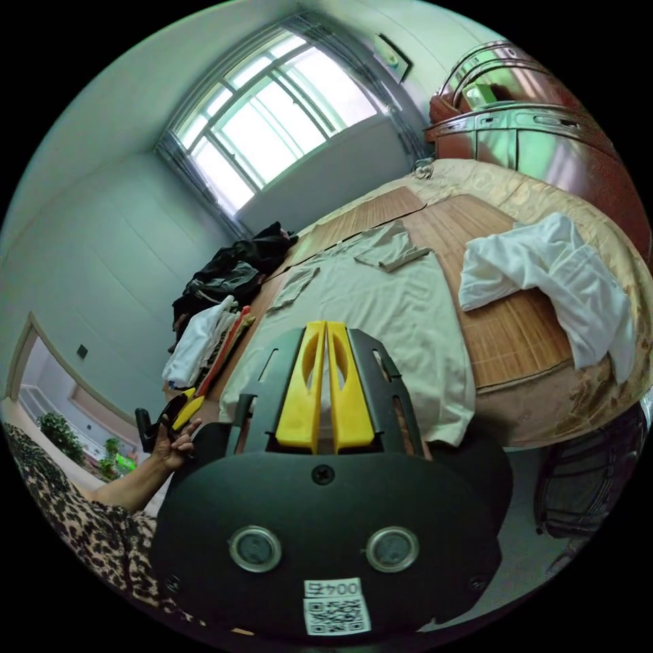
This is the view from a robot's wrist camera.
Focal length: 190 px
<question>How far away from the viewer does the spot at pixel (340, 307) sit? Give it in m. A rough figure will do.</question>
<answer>That's 0.50 m.</answer>
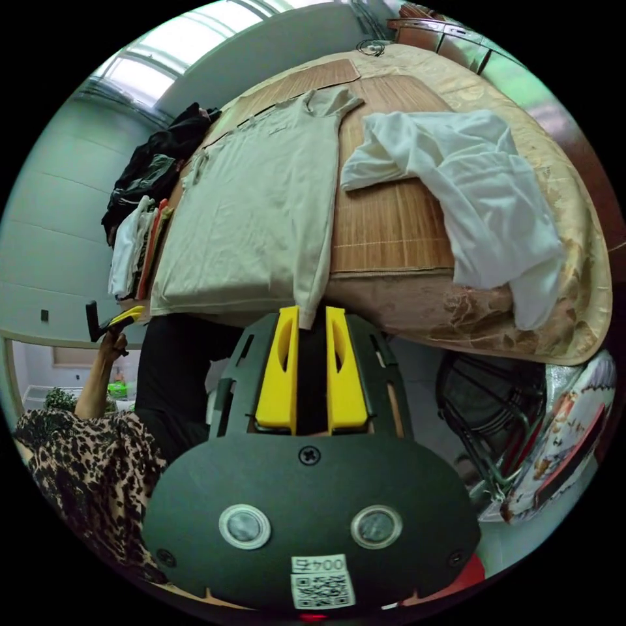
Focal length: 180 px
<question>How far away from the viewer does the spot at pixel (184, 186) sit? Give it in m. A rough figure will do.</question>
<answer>That's 0.50 m.</answer>
